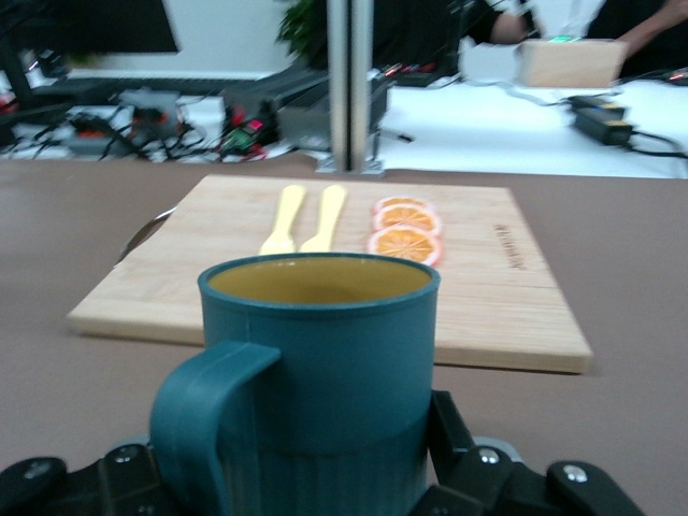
<question>The board near [516, 312] and the spot at pixel [656, 130]: which is further from the camera?</question>
<answer>The spot at pixel [656, 130].</answer>
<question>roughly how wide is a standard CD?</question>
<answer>about 12 cm</answer>
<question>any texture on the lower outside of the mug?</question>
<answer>vertical ribs</answer>
<question>What's the spatial distance between the teal cup near [323, 376] and the board near [516, 312]? [m]</question>
<answer>0.204 metres.</answer>
<question>Is the teal cup near [323, 376] in front of the spot at pixel [137, 414], as seen from the camera?</question>
<answer>Yep.</answer>
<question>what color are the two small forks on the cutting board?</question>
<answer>They're pale yellow.</answer>
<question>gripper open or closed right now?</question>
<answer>It's open, with the jaws spread to either side of the mug.</answer>
